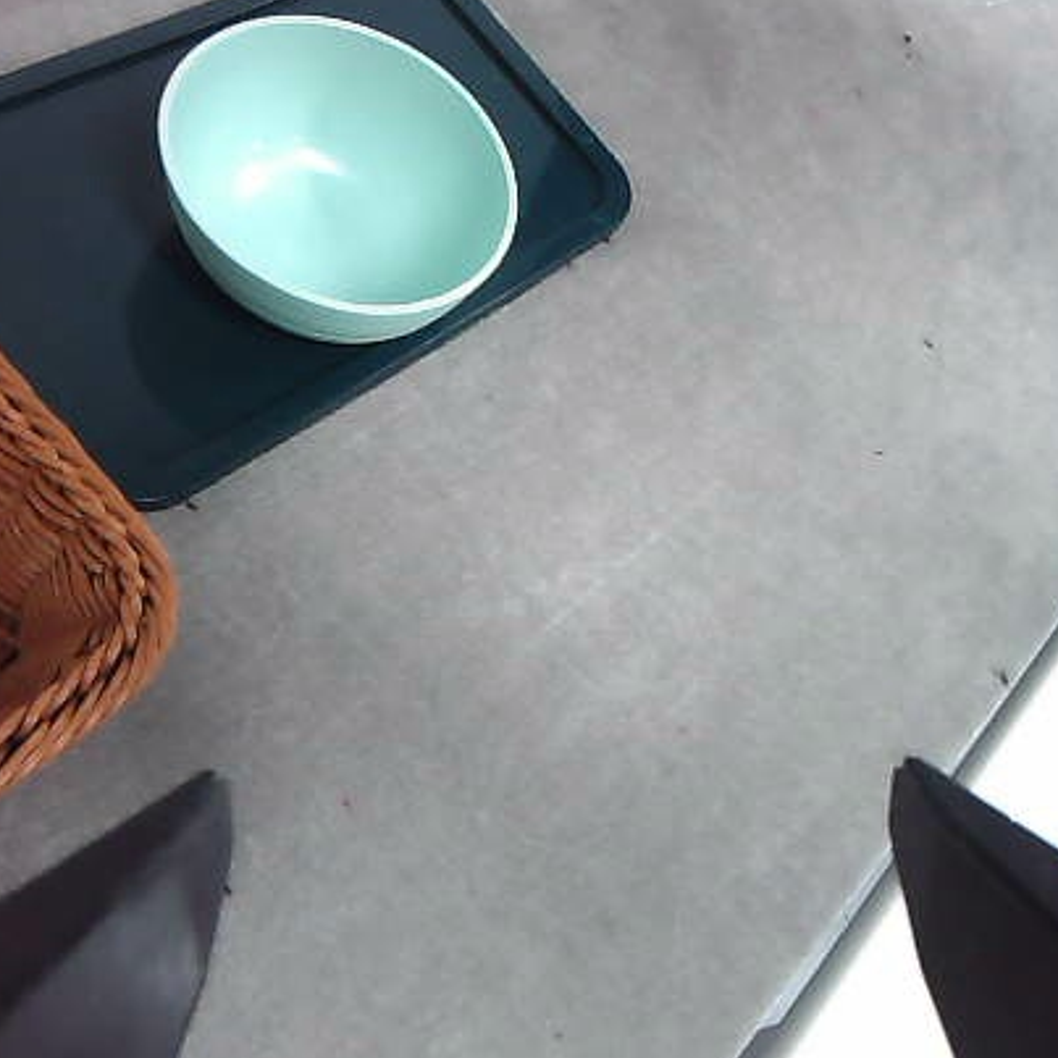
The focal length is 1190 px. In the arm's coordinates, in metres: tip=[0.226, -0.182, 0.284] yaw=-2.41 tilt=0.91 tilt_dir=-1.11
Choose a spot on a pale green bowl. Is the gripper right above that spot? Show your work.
Pale green bowl: at (339, 171)
Going straight down, the gripper lands at: (274, 1044)
Gap right in the image ≈ -0.014 m (measured in the arm's xy plane; from this camera angle, the point appears right of the landing spot)
Gap up in the image ≈ 0.309 m
Image right, in the arm's axes = (cos(yaw), sin(yaw)) = (cos(-2.41), sin(-2.41)) = (-0.744, -0.668)
Image up, in the arm's axes = (-sin(yaw), cos(yaw)) = (0.668, -0.744)
Move = gap right × image right + gap up × image up = -0.014 × (-0.744, -0.668) + 0.309 × (0.668, -0.744) = (0.217, -0.221) m
New position = tip + move = (0.226, -0.182) + (0.217, -0.221) = (0.443, -0.403) m
Distance to move = √(0.217² + (-0.221)²) = 0.310 m
Lined up (within 0.02 m)? 0.310 ≥ 0.02, so no
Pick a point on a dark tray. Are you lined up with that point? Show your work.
Dark tray: at (24, 177)
Going straight down, the gripper lands at: (274, 1044)
Gap right in the image ≈ -0.120 m
Gap up in the image ≈ 0.273 m
Image right, in the arm's axes = (cos(yaw), sin(yaw)) = (cos(-2.41), sin(-2.41)) = (-0.744, -0.668)
Image up, in the arm's axes = (-sin(yaw), cos(yaw)) = (0.668, -0.744)
Move = gap right × image right + gap up × image up = -0.120 × (-0.744, -0.668) + 0.273 × (0.668, -0.744) = (0.272, -0.123) m
New position = tip + move = (0.226, -0.182) + (0.272, -0.123) = (0.498, -0.305) m
Distance to move = √(0.272² + (-0.123)²) = 0.299 m
Lined up (within 0.02 m)? 0.299 ≥ 0.02, so no
